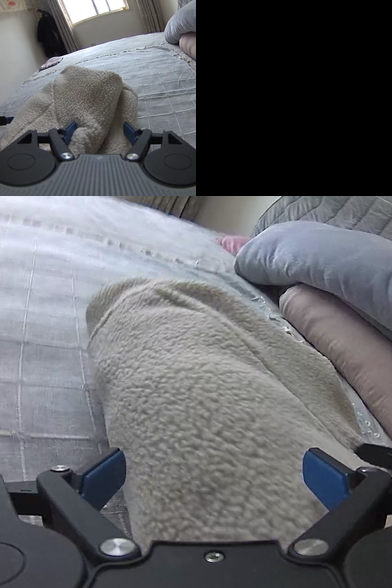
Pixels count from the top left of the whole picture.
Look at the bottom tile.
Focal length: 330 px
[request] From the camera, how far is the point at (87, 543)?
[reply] about 6.5 centimeters
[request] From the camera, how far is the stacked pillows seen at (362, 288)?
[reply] about 70.2 centimeters
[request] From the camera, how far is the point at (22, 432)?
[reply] about 25.5 centimeters
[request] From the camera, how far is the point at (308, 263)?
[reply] about 84.2 centimeters
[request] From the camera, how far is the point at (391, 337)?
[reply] about 68.9 centimeters
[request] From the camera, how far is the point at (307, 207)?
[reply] about 144.3 centimeters
